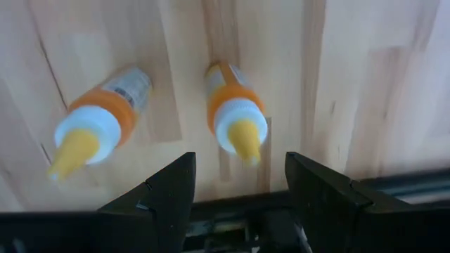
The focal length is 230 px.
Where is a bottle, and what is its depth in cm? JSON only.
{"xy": [95, 127], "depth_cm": 10.9}
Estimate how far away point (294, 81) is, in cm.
20.8
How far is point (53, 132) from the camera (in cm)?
20.4
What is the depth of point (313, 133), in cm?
23.5
